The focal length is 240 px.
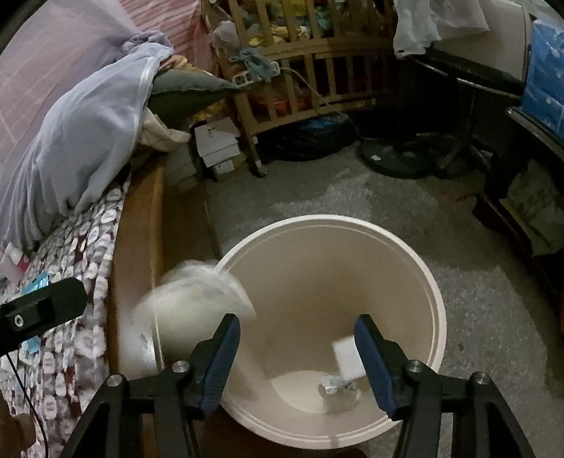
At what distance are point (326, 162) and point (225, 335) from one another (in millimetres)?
1003

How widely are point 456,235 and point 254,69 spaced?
34.32 inches

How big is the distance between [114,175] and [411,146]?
1075 mm

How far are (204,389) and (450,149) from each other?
1.172 meters

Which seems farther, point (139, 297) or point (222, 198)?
point (222, 198)

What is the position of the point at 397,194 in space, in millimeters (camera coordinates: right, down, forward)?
(420, -137, 808)

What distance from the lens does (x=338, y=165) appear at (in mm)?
982

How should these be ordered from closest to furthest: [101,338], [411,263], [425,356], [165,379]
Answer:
[165,379] → [101,338] → [425,356] → [411,263]

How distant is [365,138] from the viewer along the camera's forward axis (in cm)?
101.8

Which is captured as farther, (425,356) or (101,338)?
(425,356)

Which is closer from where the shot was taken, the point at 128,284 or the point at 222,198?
the point at 128,284

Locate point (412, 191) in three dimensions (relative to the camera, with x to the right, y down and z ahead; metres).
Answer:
(0.485, -0.153, 0.803)

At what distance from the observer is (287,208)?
2.848 feet

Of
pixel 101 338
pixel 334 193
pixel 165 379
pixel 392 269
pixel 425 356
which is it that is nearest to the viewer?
pixel 165 379

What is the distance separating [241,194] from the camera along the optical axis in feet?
3.216

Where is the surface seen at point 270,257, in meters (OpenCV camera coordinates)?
(-0.016, 0.038, 0.317)

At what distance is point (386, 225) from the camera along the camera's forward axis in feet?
2.379

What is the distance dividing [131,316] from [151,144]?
29.4 centimetres

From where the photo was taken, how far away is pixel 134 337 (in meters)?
0.156

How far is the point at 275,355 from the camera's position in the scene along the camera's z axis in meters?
0.377

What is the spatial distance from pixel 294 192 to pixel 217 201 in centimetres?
32.2

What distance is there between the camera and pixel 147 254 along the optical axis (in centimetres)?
21.9

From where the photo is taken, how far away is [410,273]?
9.65 inches
